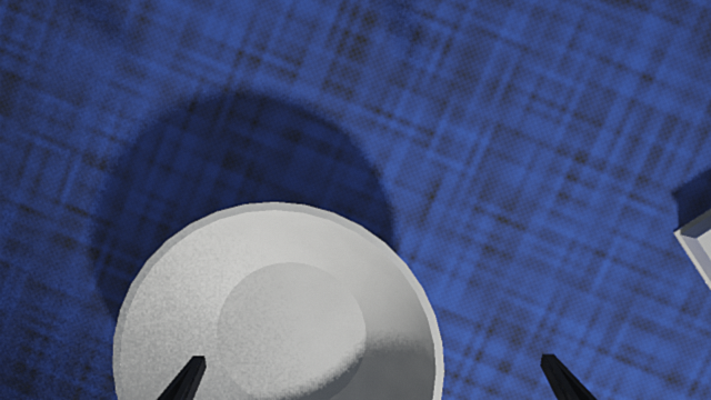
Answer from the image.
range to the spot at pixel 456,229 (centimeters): 22
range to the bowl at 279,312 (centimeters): 22
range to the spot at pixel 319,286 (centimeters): 22
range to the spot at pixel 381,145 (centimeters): 21
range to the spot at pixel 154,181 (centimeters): 22
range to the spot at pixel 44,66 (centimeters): 22
